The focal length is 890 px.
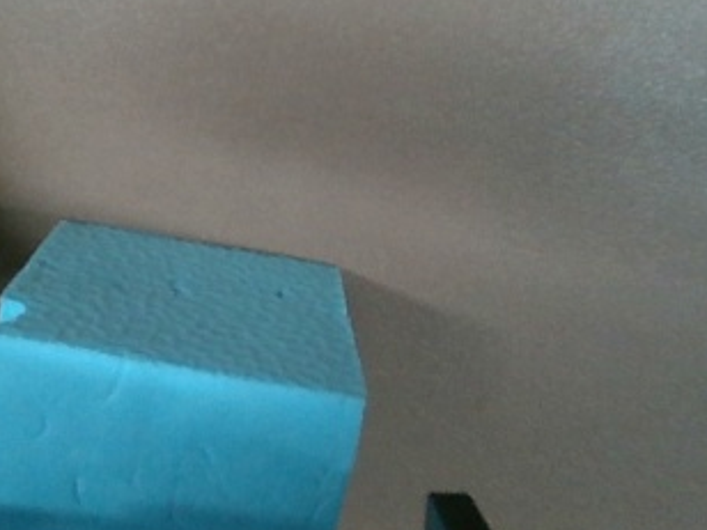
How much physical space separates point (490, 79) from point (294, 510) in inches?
3.59

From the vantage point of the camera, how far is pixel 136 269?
0.163 metres

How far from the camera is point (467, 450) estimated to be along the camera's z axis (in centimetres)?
20.6

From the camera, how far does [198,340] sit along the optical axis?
14.1cm

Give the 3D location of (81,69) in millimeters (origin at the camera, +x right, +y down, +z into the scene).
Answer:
(-55, -39, 172)

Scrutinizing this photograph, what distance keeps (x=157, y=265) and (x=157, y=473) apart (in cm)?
4.6

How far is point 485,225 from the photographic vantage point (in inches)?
7.42

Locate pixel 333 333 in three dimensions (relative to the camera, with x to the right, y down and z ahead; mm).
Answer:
(-4, 12, 155)

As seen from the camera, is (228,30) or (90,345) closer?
(90,345)

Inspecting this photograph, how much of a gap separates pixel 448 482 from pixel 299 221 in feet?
0.229

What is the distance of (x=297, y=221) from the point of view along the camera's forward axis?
18.6cm

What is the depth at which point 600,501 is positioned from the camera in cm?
21.2

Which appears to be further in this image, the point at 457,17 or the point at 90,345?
the point at 457,17

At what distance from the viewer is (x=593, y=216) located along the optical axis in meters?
0.190

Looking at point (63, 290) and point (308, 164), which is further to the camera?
point (308, 164)

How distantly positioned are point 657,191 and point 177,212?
3.83 inches

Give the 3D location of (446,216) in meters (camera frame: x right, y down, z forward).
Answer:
(0.018, -0.010, 0.187)

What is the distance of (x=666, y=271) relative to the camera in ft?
0.639

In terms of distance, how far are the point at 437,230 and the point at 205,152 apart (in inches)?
1.98

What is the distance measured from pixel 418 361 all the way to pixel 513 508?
43 millimetres

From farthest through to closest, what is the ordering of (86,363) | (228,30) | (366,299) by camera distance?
(366,299) > (228,30) > (86,363)

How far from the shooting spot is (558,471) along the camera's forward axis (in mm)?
209

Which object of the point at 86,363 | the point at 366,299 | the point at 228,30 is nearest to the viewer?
the point at 86,363
